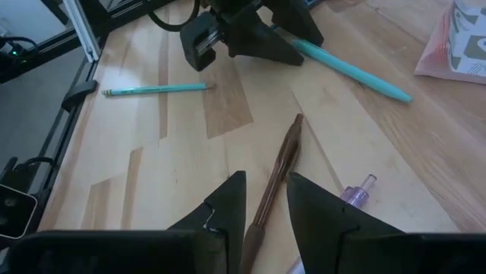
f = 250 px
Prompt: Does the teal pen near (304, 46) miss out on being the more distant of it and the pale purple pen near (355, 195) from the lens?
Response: no

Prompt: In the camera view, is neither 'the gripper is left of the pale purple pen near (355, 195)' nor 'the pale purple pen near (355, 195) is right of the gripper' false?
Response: yes

